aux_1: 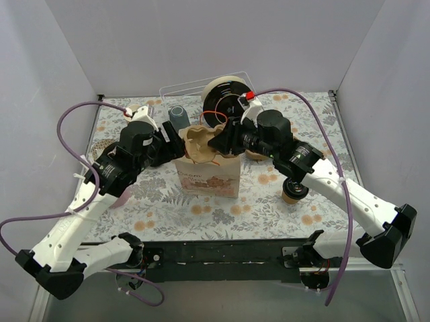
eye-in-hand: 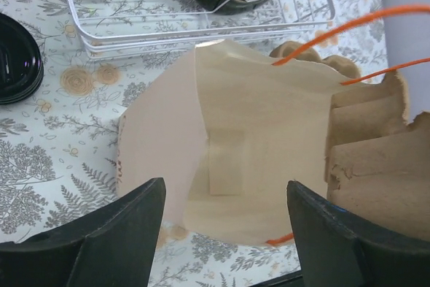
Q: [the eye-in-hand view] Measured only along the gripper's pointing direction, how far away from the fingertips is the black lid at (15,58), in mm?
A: About 192mm.
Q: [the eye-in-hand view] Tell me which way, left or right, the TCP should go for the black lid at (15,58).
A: Left.
